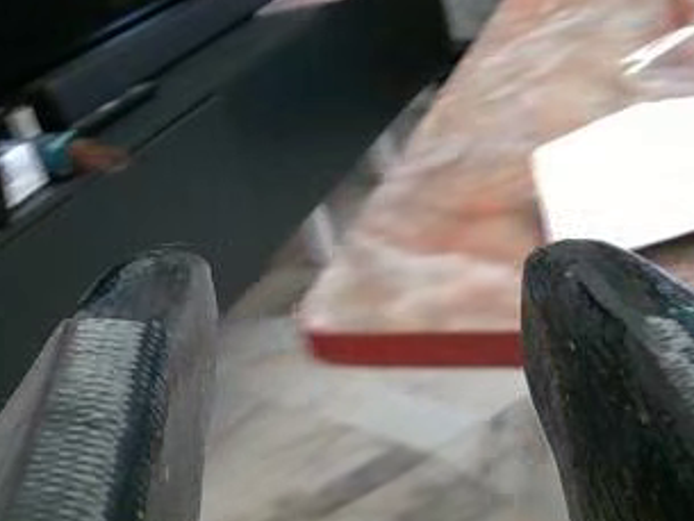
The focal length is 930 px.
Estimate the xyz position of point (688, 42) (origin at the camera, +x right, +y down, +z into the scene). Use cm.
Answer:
(20.3, -13.1, 55.2)

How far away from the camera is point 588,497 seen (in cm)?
8.5

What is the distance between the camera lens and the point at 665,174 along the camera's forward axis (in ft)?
1.279

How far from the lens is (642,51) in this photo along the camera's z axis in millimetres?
562

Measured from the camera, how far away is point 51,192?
113.2cm

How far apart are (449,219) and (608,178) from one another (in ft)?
0.244

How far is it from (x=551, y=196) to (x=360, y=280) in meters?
0.090

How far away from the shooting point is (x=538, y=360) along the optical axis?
0.323 feet

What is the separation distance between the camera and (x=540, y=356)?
97 mm

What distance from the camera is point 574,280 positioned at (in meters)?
0.087

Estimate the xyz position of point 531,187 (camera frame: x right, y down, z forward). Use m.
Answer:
(0.087, -0.035, 0.442)

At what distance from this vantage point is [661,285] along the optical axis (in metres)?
0.081

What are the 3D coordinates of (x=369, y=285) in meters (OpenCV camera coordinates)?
(0.009, 0.011, 0.400)

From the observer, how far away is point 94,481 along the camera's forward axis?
58mm
